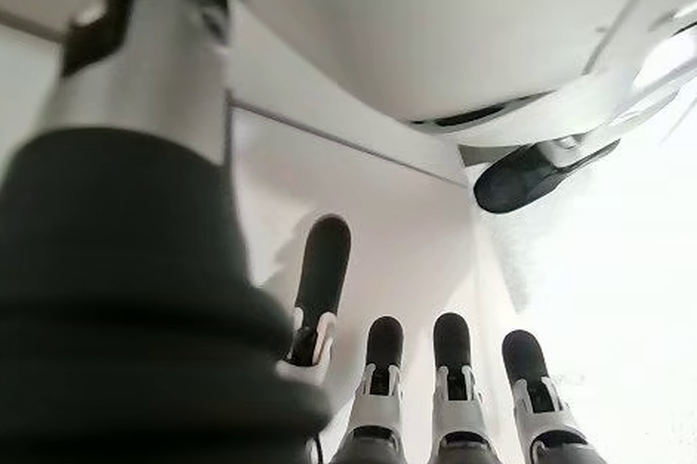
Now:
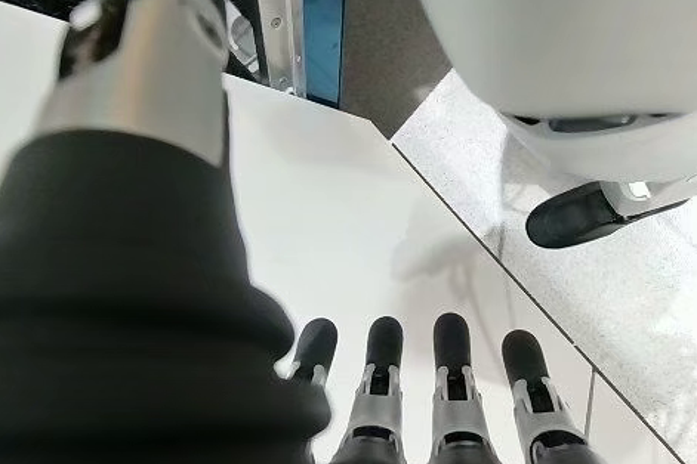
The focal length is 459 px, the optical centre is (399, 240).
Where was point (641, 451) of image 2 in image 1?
[470, 245]
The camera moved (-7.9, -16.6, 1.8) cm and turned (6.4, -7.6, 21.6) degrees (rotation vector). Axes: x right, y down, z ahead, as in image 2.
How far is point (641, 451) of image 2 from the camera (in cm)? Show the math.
In image 1: (470, 245)
Lens distortion: too large to triangulate
Depth: about 40.9 cm
